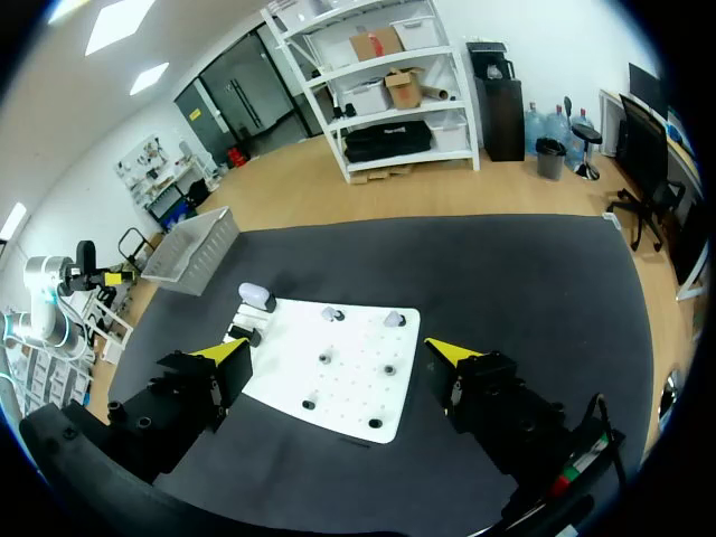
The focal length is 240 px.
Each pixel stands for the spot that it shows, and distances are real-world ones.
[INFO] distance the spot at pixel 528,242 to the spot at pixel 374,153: 1834 mm
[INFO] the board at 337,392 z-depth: 237 mm
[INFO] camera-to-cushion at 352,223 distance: not in this picture
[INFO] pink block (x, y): not in view
